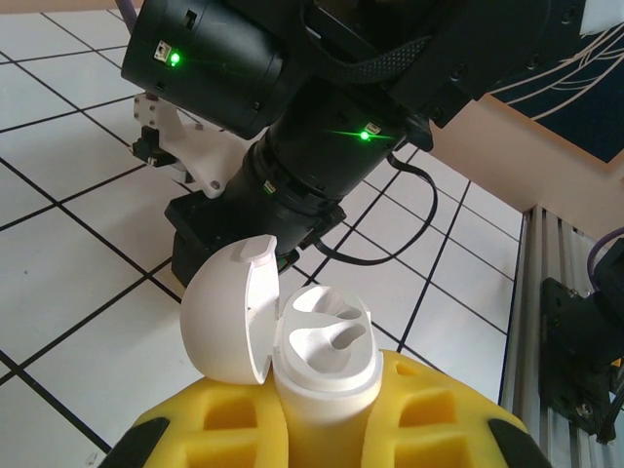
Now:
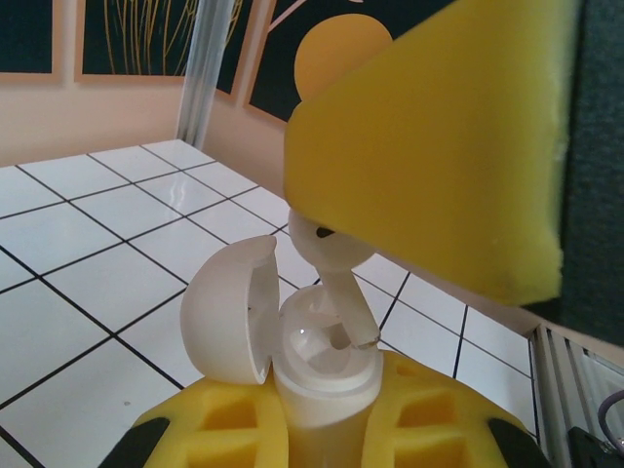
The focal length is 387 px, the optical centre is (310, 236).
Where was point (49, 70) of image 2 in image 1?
out of view
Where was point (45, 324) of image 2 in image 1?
[91, 151]
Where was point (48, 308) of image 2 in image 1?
[92, 140]
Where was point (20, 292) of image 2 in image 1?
[66, 124]
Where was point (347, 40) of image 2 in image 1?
out of view
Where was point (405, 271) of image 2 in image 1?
[414, 148]
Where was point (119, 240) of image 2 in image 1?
hidden
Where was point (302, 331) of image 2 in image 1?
moved
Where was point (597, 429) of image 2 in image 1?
[568, 285]
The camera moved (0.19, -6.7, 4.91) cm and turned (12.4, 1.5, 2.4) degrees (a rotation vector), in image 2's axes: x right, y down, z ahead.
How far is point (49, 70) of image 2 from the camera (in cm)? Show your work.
Match in image 1: out of view, so can't triangulate
Estimated depth: about 49.0 cm
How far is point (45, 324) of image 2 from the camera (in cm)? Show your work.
Match in image 1: (91, 151)
Lens distortion: small
With the camera's turn undone = (91, 151) rotated by (-12.4, -1.5, -2.4) degrees = (81, 245)
Disparity in y = 245 - 324 = -79 px
Pixels from centre = 245 - 236 = 9 px
Depth = (focal length * move down - pixels from centre * move ahead) / disparity = (387 * (-6.7) - 9 * 4.91) / (-79) = (-2592.9 - 44.19) / (-79) = -2637.09 / (-79) = 33.4 cm
